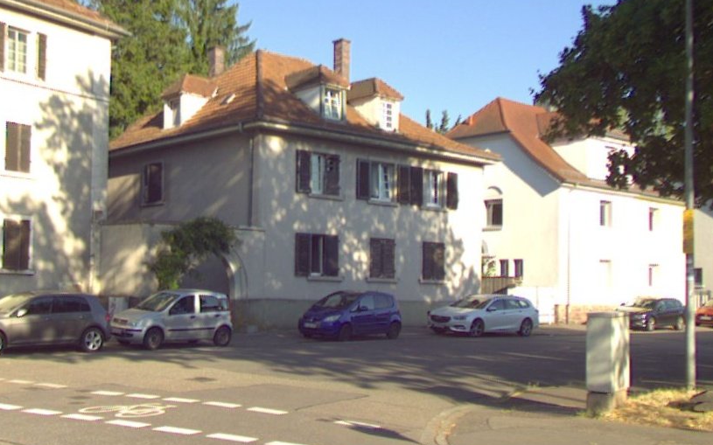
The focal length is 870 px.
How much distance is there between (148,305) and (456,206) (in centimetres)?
1823

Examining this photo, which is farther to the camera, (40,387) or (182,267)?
(182,267)

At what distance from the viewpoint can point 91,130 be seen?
27209 millimetres

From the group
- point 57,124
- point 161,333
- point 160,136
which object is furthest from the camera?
point 160,136

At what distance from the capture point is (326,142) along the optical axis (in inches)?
1277

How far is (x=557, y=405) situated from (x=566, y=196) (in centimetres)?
3215

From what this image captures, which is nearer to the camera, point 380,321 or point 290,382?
point 290,382

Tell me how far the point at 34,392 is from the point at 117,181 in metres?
25.7

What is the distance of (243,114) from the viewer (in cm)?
2963

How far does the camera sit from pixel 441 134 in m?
39.3

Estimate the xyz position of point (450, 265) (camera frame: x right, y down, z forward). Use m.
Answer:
(3.77, 1.76, 37.46)

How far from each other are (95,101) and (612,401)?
807 inches

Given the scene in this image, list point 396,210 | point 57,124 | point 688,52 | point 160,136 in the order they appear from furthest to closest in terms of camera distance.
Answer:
point 396,210 → point 160,136 → point 57,124 → point 688,52

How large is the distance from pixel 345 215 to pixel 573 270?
1560 centimetres

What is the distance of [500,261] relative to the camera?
45583 millimetres

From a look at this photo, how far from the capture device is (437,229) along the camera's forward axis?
36972 mm

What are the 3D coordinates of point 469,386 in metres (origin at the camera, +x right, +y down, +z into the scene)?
(1.77, 2.59, 14.56)

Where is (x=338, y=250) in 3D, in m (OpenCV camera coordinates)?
(-0.74, 1.02, 32.58)

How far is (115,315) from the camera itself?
868 inches

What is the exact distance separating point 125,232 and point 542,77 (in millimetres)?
15788

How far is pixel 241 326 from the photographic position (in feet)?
94.0

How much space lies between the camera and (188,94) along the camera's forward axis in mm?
35235

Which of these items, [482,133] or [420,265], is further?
[482,133]
